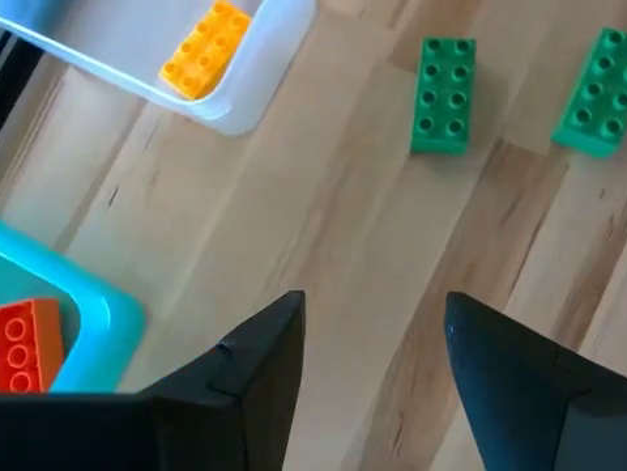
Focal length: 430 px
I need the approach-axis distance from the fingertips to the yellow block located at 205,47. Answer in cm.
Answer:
The approach-axis offset between the TCP and the yellow block located at 205,47 is 19.0 centimetres.
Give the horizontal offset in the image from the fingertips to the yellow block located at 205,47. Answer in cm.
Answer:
The lateral shift required before the jaws line up with the yellow block located at 205,47 is 9.7 centimetres to the left.
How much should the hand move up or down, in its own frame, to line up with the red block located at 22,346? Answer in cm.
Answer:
The up/down move of the end effector in its own frame that lines it up with the red block located at 22,346 is 9.0 centimetres down.
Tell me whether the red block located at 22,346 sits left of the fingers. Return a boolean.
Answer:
True
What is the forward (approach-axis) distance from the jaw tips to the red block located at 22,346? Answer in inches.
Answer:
To be level with the red block located at 22,346, the gripper must still advance 4.6 inches.
